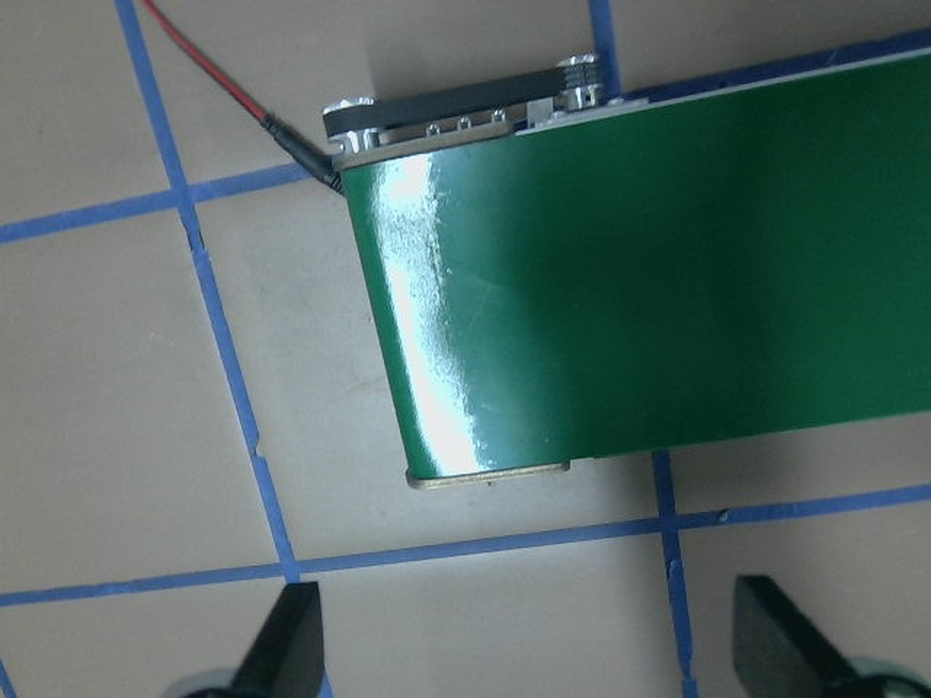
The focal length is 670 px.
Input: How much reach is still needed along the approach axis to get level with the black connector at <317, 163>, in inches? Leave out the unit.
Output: 8.5
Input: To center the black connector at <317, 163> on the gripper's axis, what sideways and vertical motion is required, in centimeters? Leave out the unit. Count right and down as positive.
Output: [-9.5, -13.4]
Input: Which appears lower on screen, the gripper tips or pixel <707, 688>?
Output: pixel <707, 688>
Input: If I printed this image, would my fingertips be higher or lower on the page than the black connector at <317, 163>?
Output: lower
